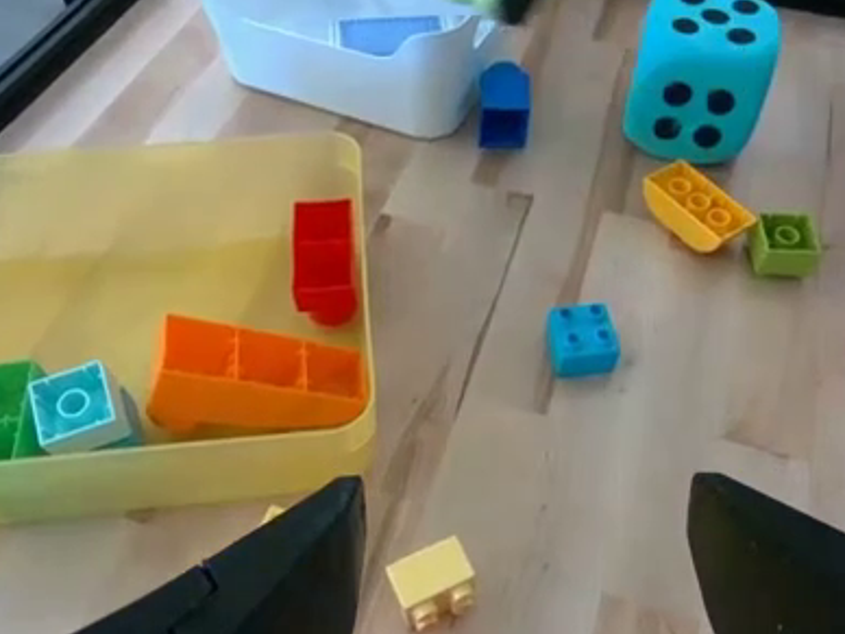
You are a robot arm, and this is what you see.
### Sweeping the gripper from the image's right edge toward its left edge, which object does it meet first, the blue block at (582, 336) or the small yellow block at (432, 576)?
the blue block

### To keep the blue block at (582, 336) in view, which half of the photo should you cover, the right or left?
left

